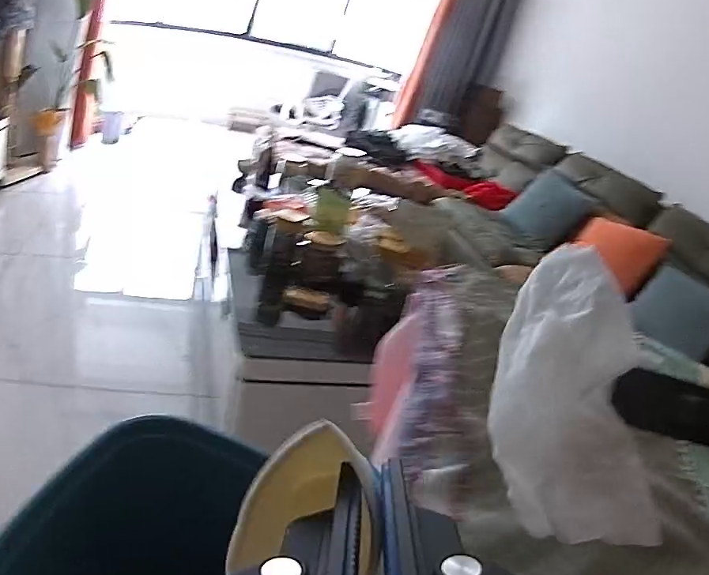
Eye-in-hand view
3D dist point (x=563, y=28) to point (x=431, y=26): 1.0m
3D dist point (x=602, y=64) to point (x=691, y=352): 2.1m
3D dist point (x=437, y=46) to point (x=292, y=417): 3.4m
camera proximity point (x=691, y=352) vs point (x=602, y=64): Point (x=691, y=352)
distance camera to point (x=431, y=26): 3.4m
distance camera to point (x=666, y=16): 2.1m
